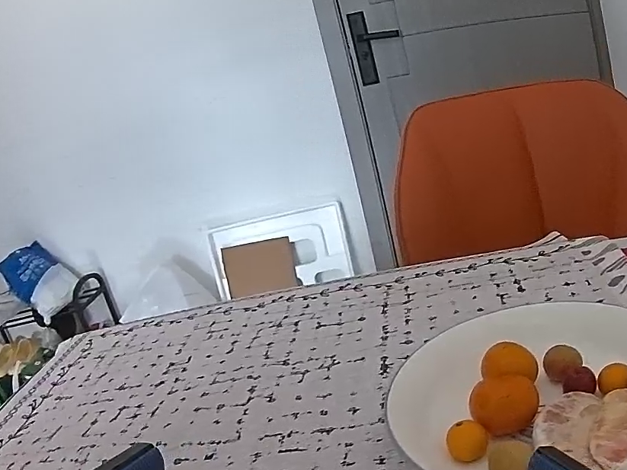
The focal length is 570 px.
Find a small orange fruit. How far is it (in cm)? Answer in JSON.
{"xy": [506, 357], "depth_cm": 35.8}
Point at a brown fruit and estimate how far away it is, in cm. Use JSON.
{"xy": [561, 357], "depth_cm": 36.7}
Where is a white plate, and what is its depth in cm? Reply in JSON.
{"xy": [430, 392], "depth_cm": 37.4}
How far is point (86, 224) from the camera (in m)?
1.945
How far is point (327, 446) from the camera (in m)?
0.382
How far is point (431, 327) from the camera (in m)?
0.493
